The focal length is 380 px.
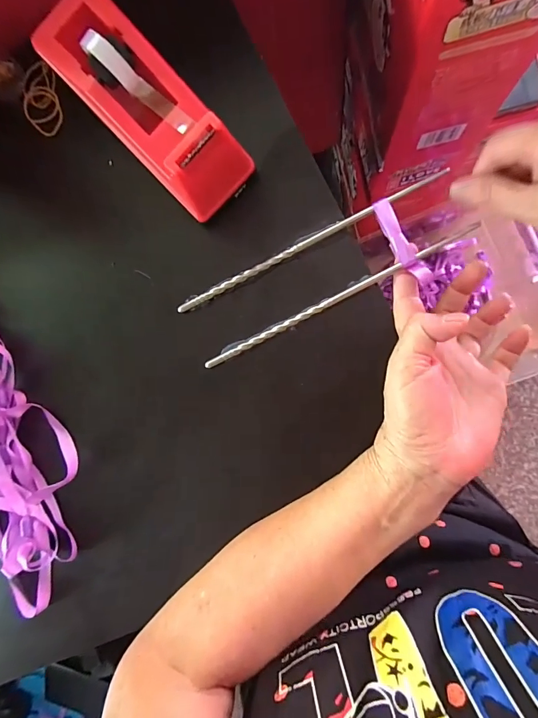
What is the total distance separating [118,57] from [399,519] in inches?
13.28

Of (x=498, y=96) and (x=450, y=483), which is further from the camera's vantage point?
(x=498, y=96)

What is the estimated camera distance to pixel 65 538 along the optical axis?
1.043 ft

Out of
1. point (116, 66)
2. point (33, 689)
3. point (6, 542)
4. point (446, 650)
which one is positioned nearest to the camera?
point (446, 650)

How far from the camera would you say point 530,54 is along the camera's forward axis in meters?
0.302

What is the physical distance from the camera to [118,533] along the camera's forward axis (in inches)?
12.66

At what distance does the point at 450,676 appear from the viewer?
0.205 meters

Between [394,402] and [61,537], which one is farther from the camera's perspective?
[61,537]

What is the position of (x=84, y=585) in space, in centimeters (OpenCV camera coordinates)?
(-15.9, 19.5, 32.6)

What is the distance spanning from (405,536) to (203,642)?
0.142 metres

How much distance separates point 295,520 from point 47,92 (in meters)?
0.410

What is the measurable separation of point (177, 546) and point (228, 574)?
3.09 inches

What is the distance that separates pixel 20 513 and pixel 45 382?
10.9cm

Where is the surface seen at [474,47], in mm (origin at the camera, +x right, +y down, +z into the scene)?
(154, -233, 282)

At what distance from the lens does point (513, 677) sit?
0.190 m

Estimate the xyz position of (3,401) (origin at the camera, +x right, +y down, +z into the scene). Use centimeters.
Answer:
(-22.4, 3.6, 31.8)

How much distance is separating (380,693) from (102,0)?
44.6 centimetres

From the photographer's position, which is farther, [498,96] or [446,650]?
[498,96]

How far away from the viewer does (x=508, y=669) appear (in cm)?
19.4

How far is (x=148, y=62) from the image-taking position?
24.6 cm

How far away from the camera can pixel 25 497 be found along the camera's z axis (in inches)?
12.61

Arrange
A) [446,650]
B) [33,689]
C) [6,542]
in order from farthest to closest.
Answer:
[33,689] > [6,542] > [446,650]

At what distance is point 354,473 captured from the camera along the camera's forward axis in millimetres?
246
